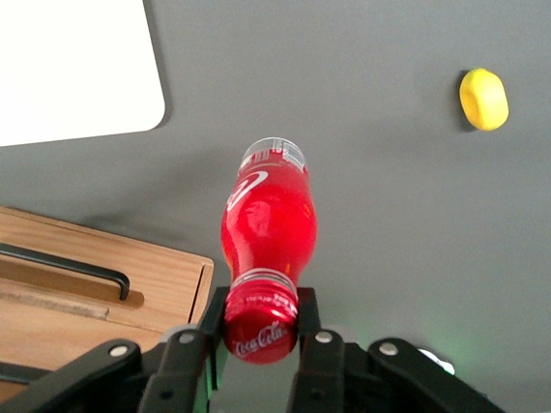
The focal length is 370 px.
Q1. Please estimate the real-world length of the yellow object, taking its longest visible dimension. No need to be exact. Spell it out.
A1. eight centimetres

